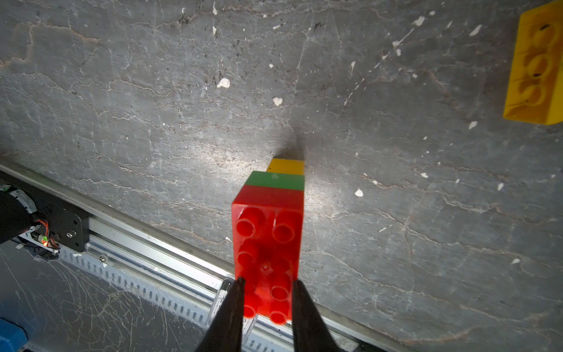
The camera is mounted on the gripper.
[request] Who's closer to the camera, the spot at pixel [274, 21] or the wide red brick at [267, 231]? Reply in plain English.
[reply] Looking at the spot at pixel [274, 21] and the wide red brick at [267, 231], what sits nearer the lens is the wide red brick at [267, 231].
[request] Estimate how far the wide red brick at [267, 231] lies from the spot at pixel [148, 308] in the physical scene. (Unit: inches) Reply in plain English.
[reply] Measured point to point, the spot at pixel [148, 308] and the wide red brick at [267, 231] are 13.9 inches apart.
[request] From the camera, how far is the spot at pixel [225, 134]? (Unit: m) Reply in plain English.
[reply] The range from the camera to the spot at pixel [225, 134] is 0.194 meters.
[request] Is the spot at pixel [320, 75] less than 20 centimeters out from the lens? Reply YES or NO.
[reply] YES
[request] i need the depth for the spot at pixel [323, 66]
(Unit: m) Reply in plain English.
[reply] The range from the camera to the spot at pixel [323, 66] is 0.163 meters.
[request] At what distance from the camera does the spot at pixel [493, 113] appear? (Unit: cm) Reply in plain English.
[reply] The spot at pixel [493, 113] is at a depth of 16.0 centimeters.
